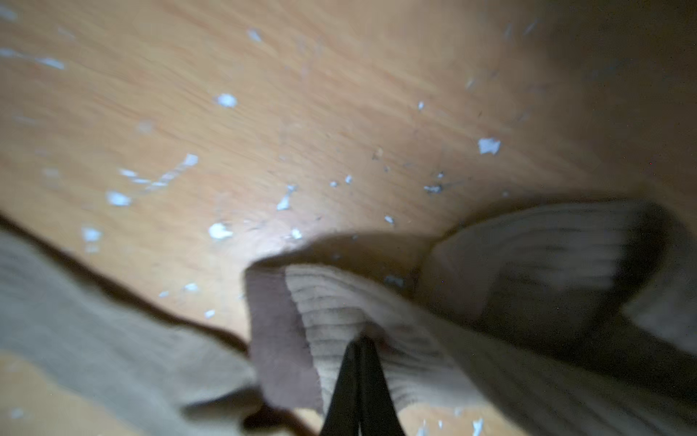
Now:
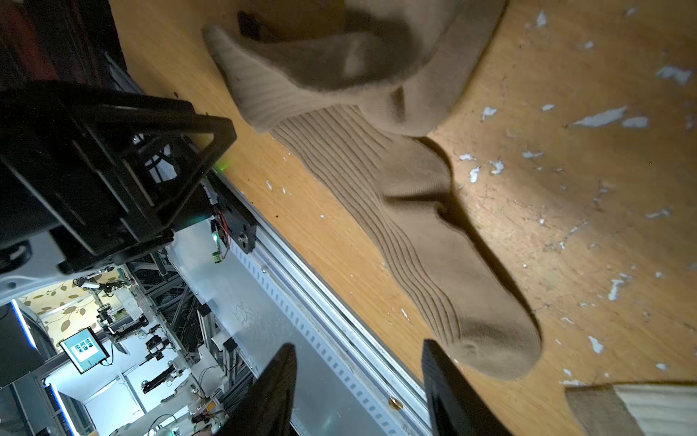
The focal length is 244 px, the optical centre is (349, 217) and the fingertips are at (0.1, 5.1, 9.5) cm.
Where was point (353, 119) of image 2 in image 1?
[117, 318]
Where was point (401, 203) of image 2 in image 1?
[202, 417]
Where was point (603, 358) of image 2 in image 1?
out of view
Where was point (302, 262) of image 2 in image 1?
out of view
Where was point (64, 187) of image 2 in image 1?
out of view
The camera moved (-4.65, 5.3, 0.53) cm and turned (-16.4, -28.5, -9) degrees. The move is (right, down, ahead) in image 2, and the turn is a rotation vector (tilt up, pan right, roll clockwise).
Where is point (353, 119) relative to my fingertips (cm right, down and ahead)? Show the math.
Same point in image 1: (117, 318)
Lens distortion: small, but non-square pixels can throw off triangulation
Depth ~ 16.5 cm
Right of the camera ~ 0.3 cm
Down from the camera ~ -6.1 cm
From the fingertips = (right, down, depth) - fingertips = (0.3, -6.1, 16.5) - (0.1, 5.1, 9.5) = (0.2, -11.2, 7.0) cm
Would the fingertips close on that exact spot? no
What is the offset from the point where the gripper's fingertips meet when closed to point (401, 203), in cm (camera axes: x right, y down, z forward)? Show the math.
Same point in image 1: (202, 417)
Lens distortion: small, but non-square pixels can throw off triangulation
Depth ~ 16.5 cm
Right of the camera = (x - centre x) * depth / focal length = (401 - 349) * 16.5 / 244 = 3.5 cm
Down from the camera = (y - centre y) * depth / focal length = (203 - 217) * 16.5 / 244 = -0.9 cm
From the fingertips = (right, down, depth) - fingertips = (3.5, -0.9, 16.5) - (0.1, 5.1, 9.5) = (3.4, -6.0, 7.0) cm
Would the fingertips close on that exact spot? no
